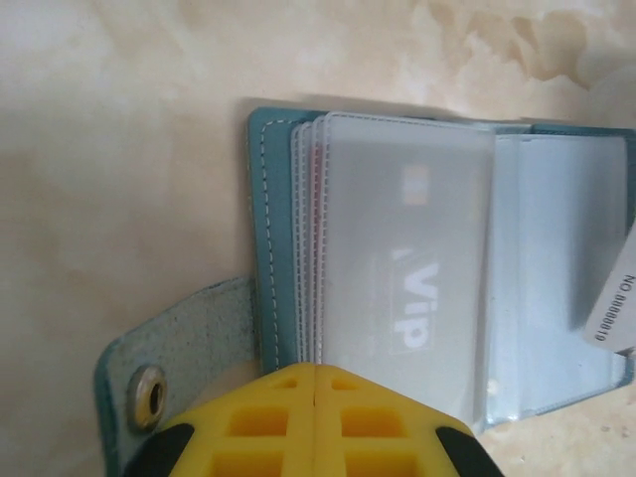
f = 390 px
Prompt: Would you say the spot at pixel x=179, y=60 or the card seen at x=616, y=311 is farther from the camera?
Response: The card seen at x=616, y=311

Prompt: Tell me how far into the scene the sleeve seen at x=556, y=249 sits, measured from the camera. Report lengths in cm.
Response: About 13.4 cm

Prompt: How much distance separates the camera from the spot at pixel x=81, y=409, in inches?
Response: About 3.4 in

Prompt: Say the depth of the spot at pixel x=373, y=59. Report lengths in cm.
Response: About 11.2 cm

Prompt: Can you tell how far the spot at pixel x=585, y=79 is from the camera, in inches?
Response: About 5.9 in

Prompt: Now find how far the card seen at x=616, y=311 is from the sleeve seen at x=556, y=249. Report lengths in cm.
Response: About 2.8 cm

